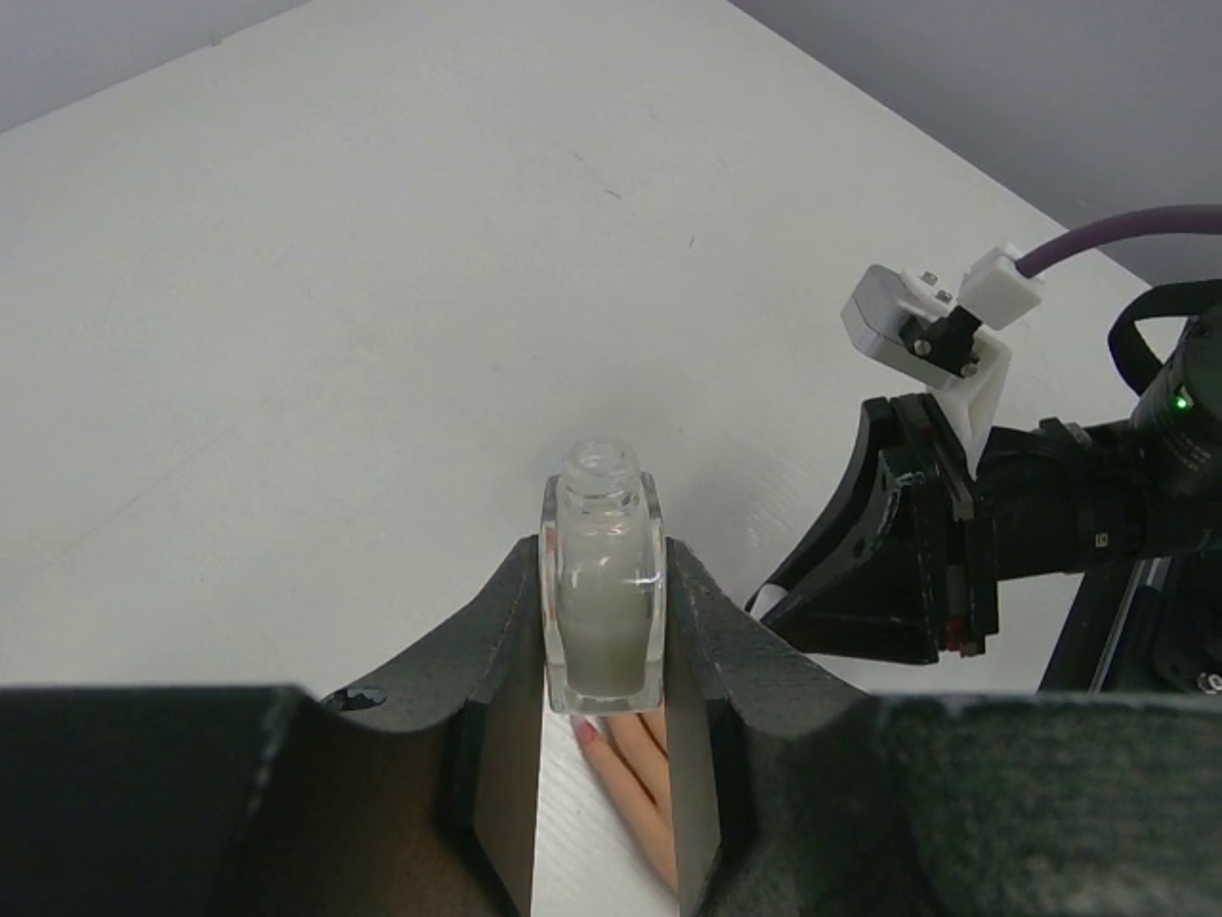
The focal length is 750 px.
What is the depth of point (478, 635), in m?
0.10
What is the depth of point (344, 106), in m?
0.53
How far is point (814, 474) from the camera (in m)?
0.47
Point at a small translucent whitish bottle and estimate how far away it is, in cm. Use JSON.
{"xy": [600, 539], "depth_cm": 12.1}
